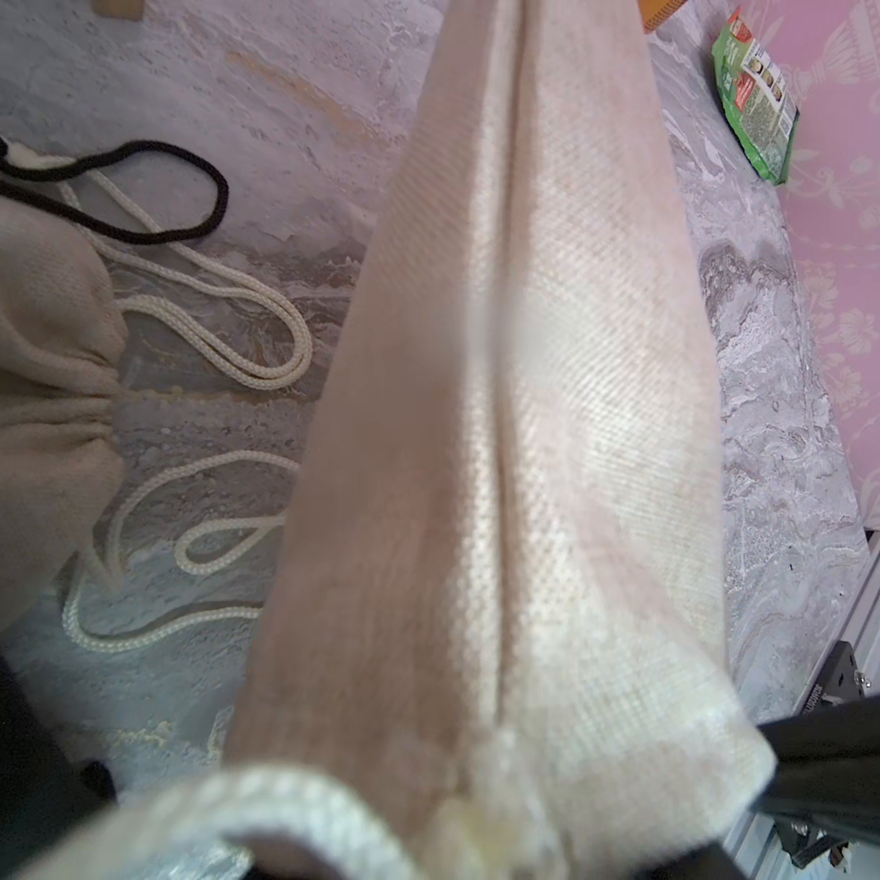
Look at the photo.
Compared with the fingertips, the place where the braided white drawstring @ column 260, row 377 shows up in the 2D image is higher.
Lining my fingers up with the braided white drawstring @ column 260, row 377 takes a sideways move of 9.0 cm to the left.
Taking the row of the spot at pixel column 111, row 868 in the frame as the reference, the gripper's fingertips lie above it.
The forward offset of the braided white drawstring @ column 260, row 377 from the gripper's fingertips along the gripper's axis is 11.8 cm.
